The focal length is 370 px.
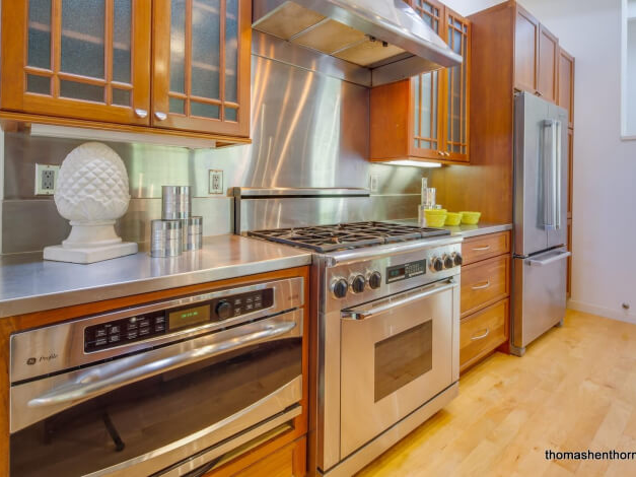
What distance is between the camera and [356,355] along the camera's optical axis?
140 centimetres

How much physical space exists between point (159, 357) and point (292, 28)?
1573mm

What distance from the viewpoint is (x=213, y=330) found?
3.56 ft

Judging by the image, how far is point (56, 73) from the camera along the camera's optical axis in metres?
1.09

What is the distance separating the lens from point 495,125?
102 inches

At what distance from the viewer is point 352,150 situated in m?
2.38

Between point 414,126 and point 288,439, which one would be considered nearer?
point 288,439

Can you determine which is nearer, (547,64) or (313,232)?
(313,232)

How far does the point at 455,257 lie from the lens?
183 cm

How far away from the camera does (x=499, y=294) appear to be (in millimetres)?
2436

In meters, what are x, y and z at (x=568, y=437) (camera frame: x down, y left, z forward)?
(0.92, -1.16, 1.67)

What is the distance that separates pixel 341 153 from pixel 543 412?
1809mm

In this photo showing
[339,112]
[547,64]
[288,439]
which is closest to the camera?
[288,439]

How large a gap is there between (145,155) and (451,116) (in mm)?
2017

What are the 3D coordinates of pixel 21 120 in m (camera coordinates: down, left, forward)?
(-0.33, 0.81, 1.05)

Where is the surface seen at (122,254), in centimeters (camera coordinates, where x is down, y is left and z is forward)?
(5, 67, 129)

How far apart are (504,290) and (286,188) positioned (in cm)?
165

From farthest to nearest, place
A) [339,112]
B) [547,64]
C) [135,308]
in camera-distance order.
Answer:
[547,64] > [339,112] > [135,308]

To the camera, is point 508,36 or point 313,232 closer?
point 313,232

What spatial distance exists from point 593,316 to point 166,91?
387 cm

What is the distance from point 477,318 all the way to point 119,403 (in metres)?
1.96

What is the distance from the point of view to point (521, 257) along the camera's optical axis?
2.48 meters

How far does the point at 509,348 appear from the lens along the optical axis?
8.36 feet
